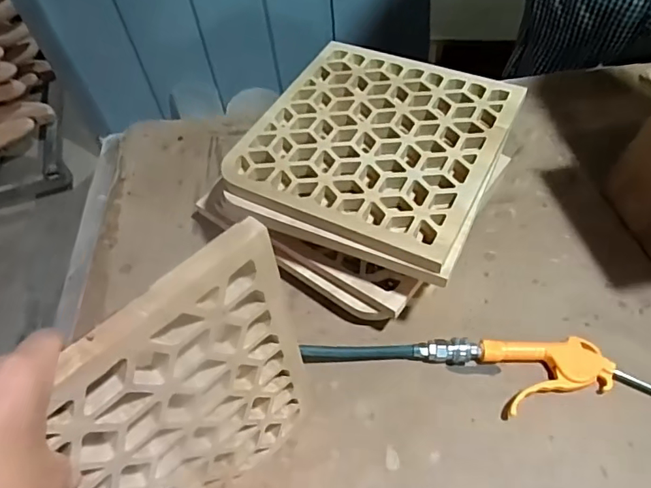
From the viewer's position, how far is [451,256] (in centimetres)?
50.9

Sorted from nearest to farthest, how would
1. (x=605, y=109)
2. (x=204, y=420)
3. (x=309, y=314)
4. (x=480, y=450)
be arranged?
1. (x=204, y=420)
2. (x=480, y=450)
3. (x=309, y=314)
4. (x=605, y=109)

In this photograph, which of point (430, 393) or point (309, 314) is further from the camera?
point (309, 314)

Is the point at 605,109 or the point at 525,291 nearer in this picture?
the point at 525,291

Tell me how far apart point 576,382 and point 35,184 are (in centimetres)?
221.7

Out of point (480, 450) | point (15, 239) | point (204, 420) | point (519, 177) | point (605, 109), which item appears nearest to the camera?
point (204, 420)

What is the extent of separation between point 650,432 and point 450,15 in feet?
3.852

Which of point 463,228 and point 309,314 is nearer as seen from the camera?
point 463,228

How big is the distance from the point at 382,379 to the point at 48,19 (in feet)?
6.101

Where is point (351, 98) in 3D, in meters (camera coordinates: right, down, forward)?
(0.035, -0.194, 0.675)

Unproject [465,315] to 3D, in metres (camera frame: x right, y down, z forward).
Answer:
(0.166, 0.085, 0.600)

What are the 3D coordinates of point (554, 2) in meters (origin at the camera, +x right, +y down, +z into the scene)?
(0.400, -0.424, 0.887)

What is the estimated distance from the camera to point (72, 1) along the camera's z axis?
1.732 m

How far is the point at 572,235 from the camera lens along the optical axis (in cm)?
66.3

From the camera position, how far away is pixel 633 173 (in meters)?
0.639

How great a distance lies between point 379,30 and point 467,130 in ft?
5.056

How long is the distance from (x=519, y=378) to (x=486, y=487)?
0.122 metres

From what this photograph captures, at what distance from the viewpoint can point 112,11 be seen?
1774 mm

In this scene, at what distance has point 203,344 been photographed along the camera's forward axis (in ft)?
1.109

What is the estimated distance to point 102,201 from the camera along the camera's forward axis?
772 mm

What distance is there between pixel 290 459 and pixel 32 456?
0.317 metres

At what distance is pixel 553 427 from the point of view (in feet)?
1.680

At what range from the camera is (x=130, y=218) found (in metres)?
0.739
